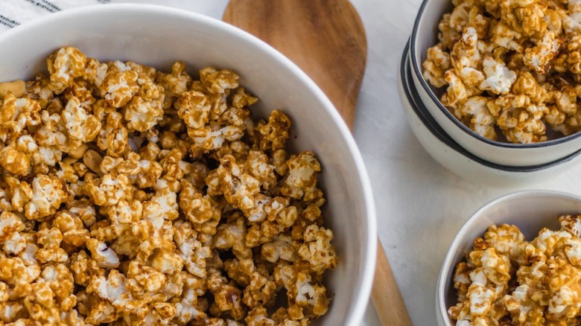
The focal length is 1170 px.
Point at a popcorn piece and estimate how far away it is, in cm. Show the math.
Pixel: (145, 107)
Endpoints: (133, 129), (156, 85)
Size in pixels = √((156 - 133)² + (129 - 85)²) = 50 px
True size ≈ 2.8 cm
Depth = focal length × true size / size in pixels = 1170 × 2.8 / 50 = 65.5 cm
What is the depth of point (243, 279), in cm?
65.6
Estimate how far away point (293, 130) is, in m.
0.67
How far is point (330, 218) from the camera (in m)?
0.67
